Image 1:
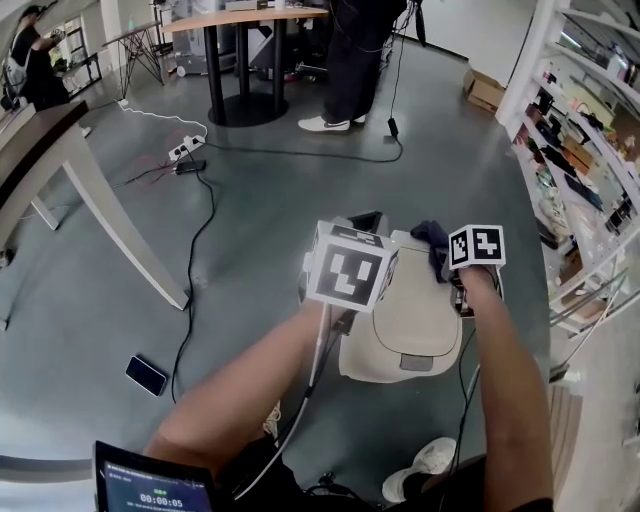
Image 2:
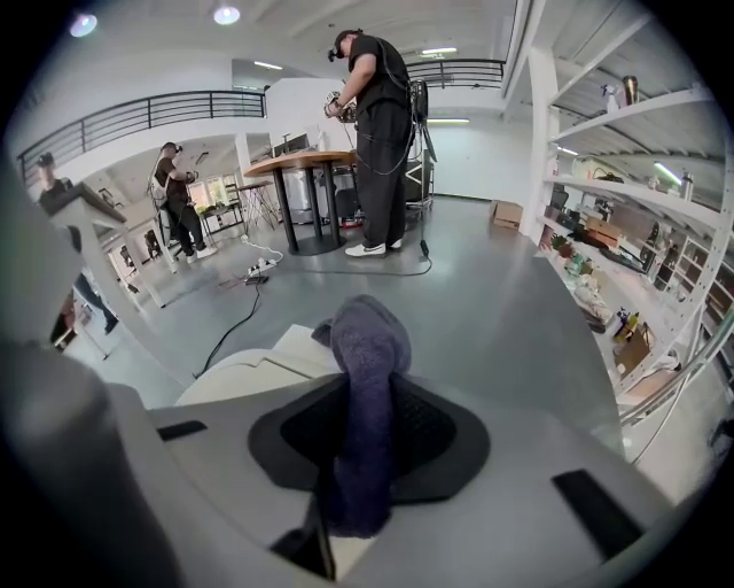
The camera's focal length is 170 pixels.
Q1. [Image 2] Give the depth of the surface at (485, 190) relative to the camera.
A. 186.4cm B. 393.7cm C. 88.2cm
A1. B

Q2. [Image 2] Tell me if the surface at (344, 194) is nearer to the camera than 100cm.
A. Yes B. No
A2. B

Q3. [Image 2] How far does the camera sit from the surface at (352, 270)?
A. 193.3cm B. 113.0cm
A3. B

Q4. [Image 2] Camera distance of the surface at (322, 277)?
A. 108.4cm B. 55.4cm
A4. A

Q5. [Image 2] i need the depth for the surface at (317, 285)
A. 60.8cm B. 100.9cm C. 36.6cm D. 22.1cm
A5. B

